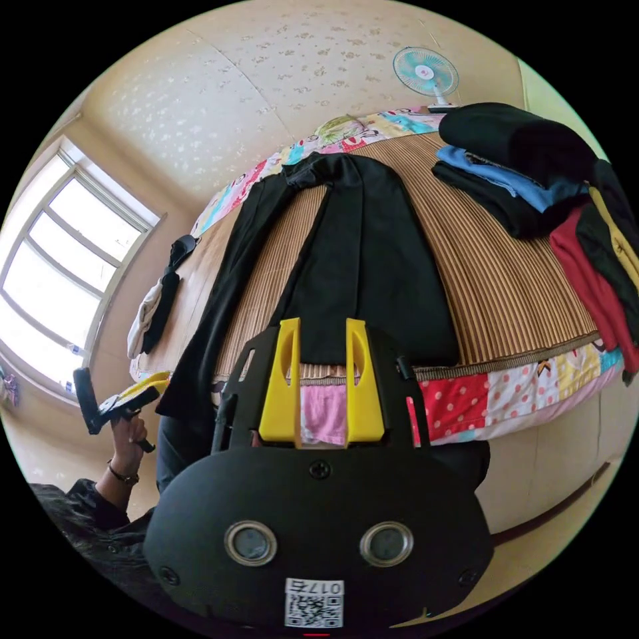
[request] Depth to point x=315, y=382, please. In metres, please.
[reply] The camera is 0.240 metres from point x=315, y=382.
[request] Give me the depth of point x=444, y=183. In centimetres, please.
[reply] Close to 27.4 centimetres.
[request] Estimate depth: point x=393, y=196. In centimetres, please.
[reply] The depth is 30.4 centimetres.
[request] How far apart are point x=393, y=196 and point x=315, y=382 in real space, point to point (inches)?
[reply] That's roughly 14.6 inches.
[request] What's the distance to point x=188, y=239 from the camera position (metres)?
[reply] The camera is 0.849 metres from point x=188, y=239.
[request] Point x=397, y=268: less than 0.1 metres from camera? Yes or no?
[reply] No
